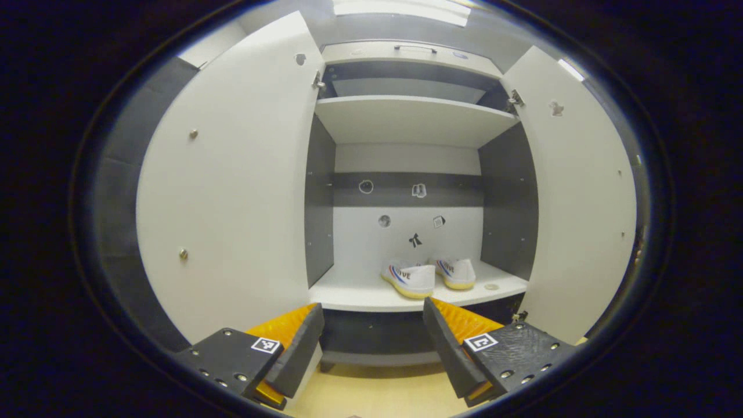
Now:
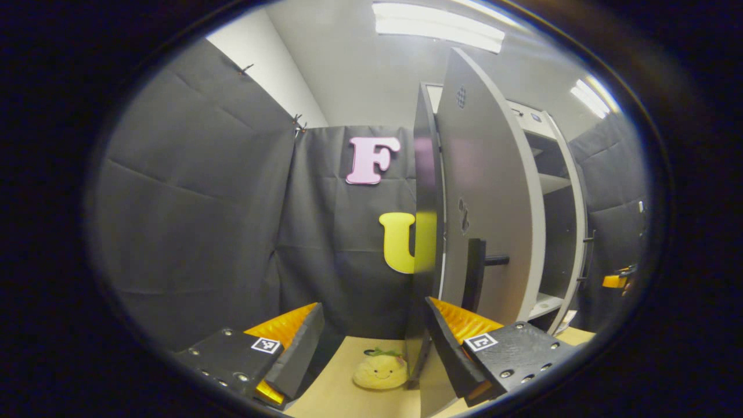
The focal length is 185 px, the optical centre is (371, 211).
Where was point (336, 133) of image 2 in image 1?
hidden
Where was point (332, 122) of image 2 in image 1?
hidden
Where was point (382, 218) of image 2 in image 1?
hidden
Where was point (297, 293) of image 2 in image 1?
hidden
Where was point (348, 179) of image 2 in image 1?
hidden
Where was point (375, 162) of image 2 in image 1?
hidden
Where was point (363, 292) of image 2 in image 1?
hidden
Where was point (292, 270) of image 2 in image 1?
hidden
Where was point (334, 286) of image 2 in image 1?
hidden
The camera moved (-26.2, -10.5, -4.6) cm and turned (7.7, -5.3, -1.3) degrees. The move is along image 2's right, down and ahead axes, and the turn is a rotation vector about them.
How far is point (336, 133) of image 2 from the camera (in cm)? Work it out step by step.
In image 1: hidden, so can't triangulate
Estimated depth ~ 104.0 cm
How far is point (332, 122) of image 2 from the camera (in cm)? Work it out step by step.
In image 1: hidden, so can't triangulate
Estimated depth ~ 254.8 cm
